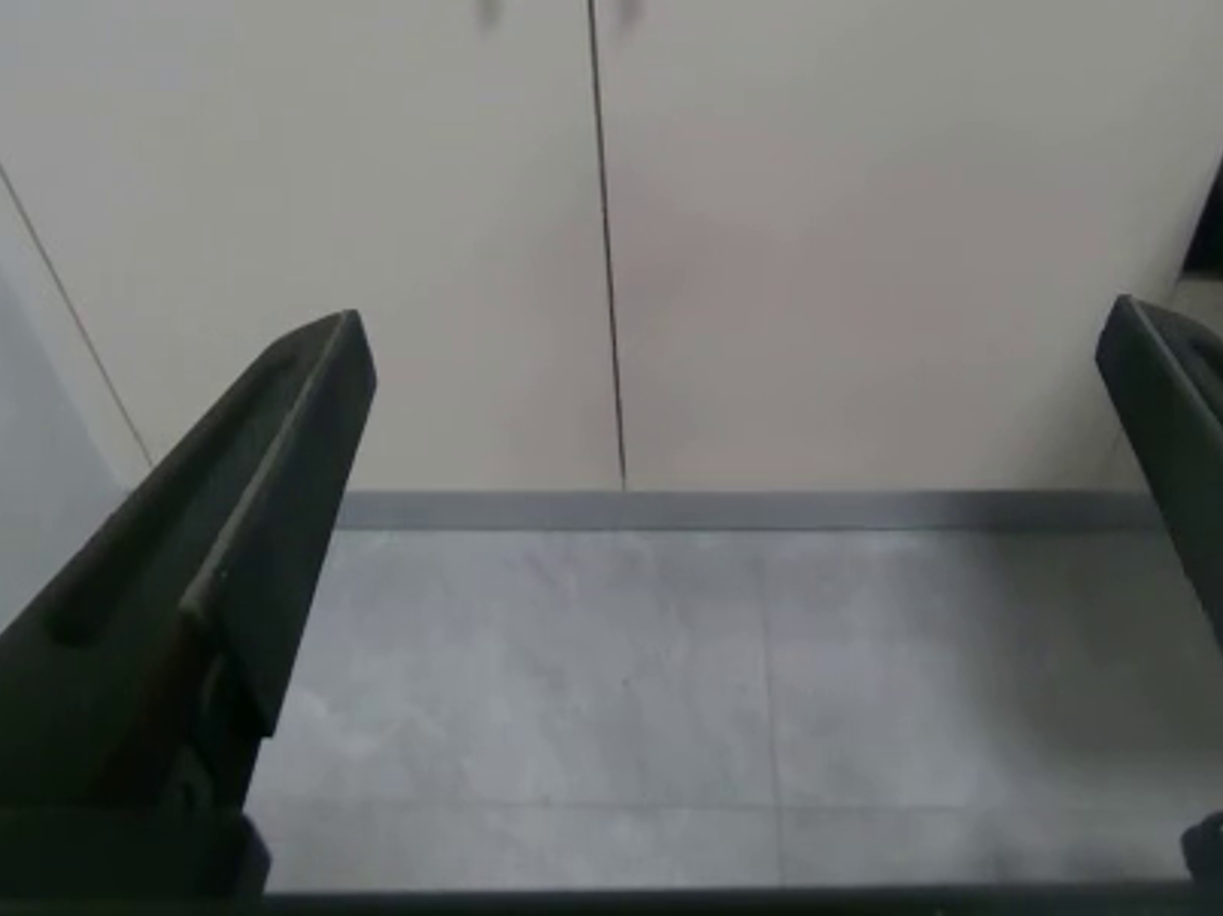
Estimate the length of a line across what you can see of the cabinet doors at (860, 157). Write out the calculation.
True span ~ 40.0 cm
Opposite edges: (608, 157), (1218, 157)
Span in pixels = 1218 - 608 = 610 px
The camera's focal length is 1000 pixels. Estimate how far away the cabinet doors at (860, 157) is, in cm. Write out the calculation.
Distance = focal length * true span / span in pixels = 1000 * 40.0 / 610 = 65.6 cm
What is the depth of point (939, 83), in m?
0.615
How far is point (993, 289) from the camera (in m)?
0.720
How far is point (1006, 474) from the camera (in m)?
0.850
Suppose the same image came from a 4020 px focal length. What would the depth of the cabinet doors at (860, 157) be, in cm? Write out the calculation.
Distance = focal length * true span / span in pixels = 4020 * 40.0 / 610 = 263.6 cm
